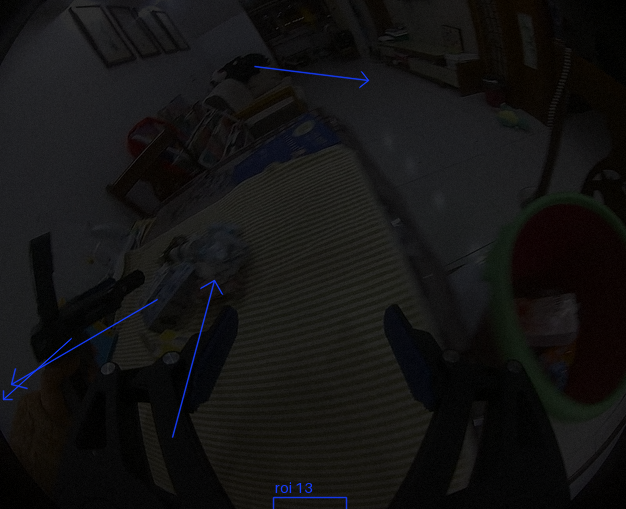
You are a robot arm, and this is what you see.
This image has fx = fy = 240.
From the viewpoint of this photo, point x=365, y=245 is thirty centimetres away.
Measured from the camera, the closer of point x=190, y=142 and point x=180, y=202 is point x=180, y=202.
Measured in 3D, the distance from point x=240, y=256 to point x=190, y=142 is one hundred sixteen centimetres.
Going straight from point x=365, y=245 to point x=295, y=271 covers ten centimetres.
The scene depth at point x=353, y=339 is twenty-four centimetres.
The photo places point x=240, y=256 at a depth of thirty-four centimetres.
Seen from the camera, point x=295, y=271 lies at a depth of thirty-two centimetres.
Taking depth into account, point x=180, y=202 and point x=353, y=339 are sixty-seven centimetres apart.
